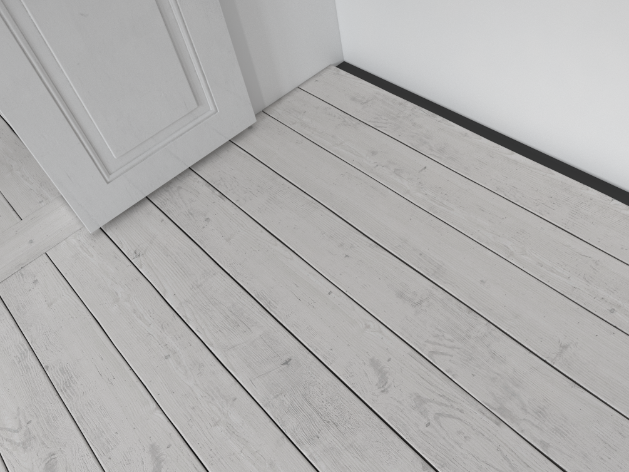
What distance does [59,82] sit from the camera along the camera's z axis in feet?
4.68

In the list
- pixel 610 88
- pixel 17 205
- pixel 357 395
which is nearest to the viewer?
pixel 357 395

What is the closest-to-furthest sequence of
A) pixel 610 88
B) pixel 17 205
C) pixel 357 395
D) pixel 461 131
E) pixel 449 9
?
pixel 357 395
pixel 610 88
pixel 449 9
pixel 461 131
pixel 17 205

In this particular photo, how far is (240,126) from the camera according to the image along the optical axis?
1897mm

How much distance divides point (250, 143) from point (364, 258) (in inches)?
25.7

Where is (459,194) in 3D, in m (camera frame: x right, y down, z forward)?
(0.42, -0.12, 1.59)

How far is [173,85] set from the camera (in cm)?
164

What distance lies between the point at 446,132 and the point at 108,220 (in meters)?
1.10

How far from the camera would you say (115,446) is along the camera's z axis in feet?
4.20

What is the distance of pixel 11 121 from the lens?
1.39 meters

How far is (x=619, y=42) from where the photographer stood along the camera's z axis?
128cm

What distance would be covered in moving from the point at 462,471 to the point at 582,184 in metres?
0.87

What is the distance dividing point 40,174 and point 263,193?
867 mm

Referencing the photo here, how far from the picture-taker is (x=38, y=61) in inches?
53.7

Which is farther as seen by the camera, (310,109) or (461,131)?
(310,109)

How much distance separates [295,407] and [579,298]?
2.35 feet

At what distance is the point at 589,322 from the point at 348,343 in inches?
21.8

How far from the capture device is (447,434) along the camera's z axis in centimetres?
117

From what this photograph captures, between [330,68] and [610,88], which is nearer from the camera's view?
[610,88]

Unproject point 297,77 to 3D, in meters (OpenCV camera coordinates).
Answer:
(-0.06, -0.59, 2.05)

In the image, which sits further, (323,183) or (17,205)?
(17,205)

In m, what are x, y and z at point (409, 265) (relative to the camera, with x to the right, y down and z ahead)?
(0.25, 0.08, 1.47)

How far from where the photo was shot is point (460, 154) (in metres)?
1.69
